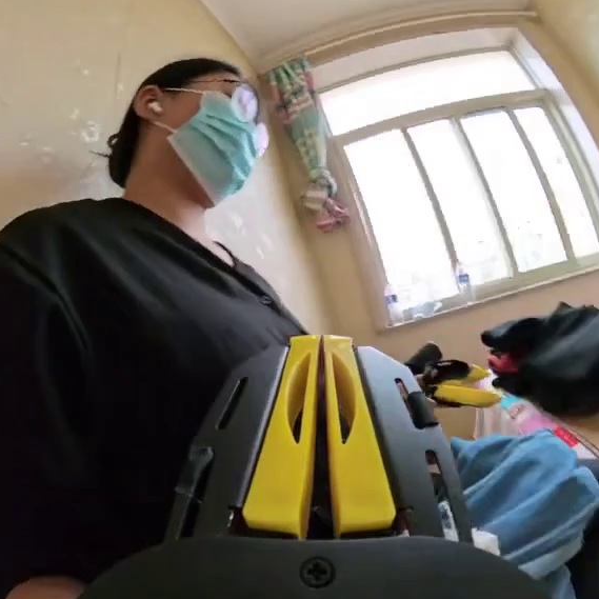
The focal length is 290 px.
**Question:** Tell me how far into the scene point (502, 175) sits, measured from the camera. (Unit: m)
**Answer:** Approx. 1.79 m

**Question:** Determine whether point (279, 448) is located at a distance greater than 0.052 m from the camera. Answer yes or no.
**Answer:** Yes

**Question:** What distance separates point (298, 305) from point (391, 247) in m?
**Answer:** Approx. 0.95 m

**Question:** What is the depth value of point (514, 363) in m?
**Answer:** Approx. 0.83 m

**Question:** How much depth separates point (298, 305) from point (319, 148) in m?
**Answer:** Approx. 0.47 m

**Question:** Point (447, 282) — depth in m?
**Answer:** Approx. 1.86 m

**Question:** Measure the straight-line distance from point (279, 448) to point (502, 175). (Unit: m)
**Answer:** Approx. 2.49 m

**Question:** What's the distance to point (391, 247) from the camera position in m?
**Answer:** Approx. 2.03 m

